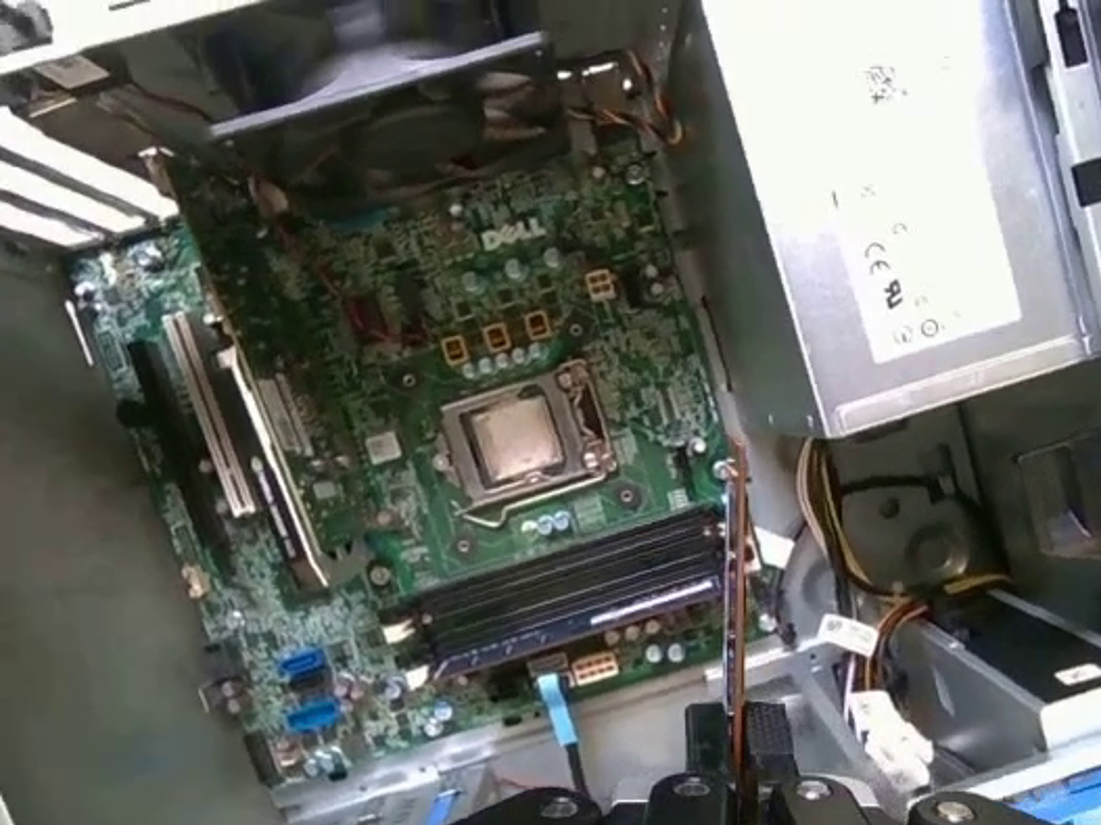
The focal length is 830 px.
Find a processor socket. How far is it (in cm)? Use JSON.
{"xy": [527, 443], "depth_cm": 35.5}
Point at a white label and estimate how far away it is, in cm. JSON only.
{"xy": [851, 635], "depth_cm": 35.2}
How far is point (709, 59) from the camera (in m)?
0.220
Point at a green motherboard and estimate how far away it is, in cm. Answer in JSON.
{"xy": [471, 360], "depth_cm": 35.4}
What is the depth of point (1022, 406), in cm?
30.7
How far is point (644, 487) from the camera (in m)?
0.365
